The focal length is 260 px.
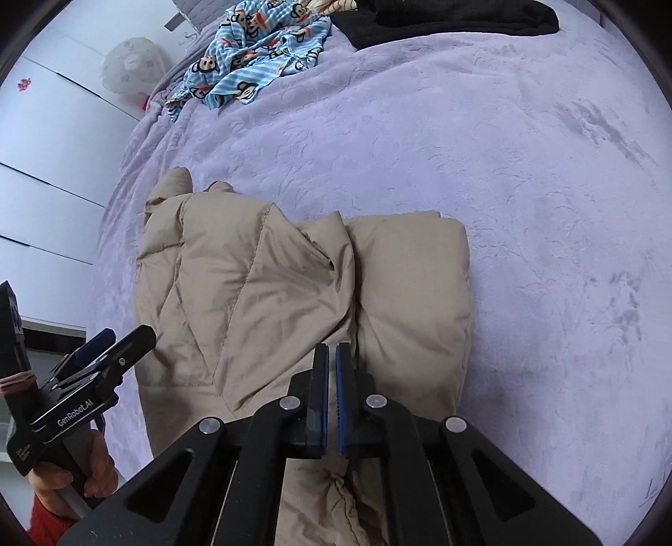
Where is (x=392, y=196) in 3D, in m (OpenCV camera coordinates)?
(0.058, -0.083, 0.225)

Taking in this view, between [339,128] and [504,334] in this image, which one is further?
[339,128]

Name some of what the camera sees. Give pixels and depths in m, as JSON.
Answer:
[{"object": "jacket", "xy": [252, 293], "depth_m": 0.141}]

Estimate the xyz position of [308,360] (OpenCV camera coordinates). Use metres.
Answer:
(-0.011, 0.038, 0.130)

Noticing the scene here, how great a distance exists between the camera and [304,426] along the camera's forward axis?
0.232ft

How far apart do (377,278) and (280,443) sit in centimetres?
10.0

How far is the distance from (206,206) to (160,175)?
44.3 centimetres

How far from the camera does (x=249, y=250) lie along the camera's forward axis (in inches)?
5.66

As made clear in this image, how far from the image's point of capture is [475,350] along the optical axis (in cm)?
17.3

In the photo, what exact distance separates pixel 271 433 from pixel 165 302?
0.480 feet

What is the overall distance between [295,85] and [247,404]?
0.409 metres

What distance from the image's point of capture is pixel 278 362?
131 mm

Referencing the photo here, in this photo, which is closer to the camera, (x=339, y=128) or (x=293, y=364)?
(x=293, y=364)

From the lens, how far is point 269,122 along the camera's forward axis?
1.029 ft

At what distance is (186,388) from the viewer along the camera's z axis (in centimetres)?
14.2

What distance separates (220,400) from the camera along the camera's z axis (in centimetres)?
13.3

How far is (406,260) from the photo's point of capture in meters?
0.134

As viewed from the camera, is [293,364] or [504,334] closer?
[293,364]
